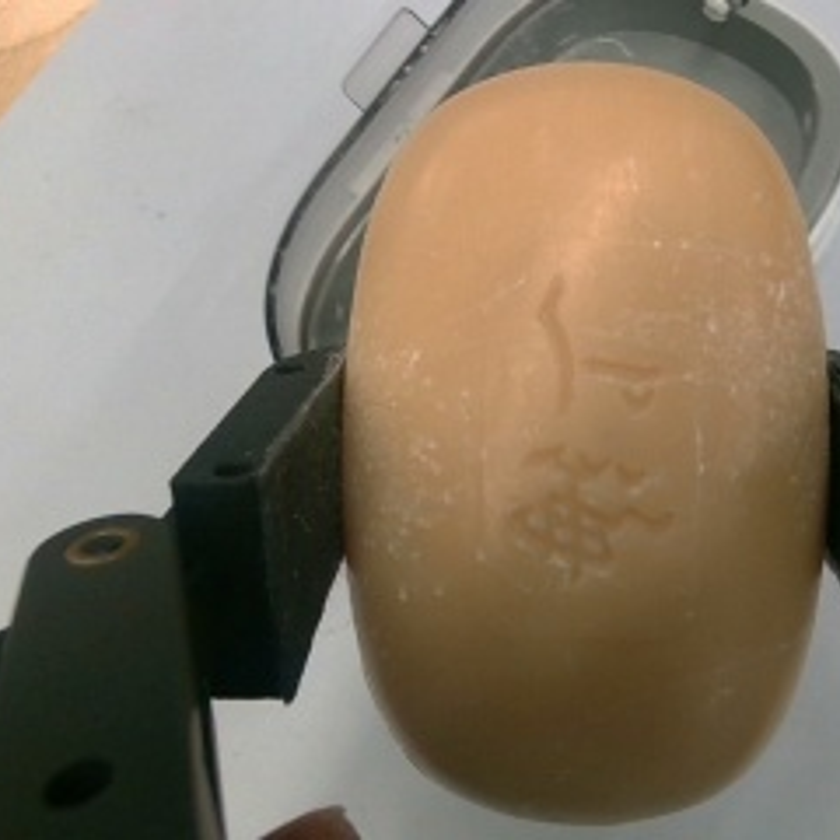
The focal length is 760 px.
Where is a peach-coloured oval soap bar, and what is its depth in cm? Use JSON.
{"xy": [586, 390], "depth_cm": 7.3}
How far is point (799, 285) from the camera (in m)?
0.083
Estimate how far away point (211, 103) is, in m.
0.208
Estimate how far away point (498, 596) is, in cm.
7.6
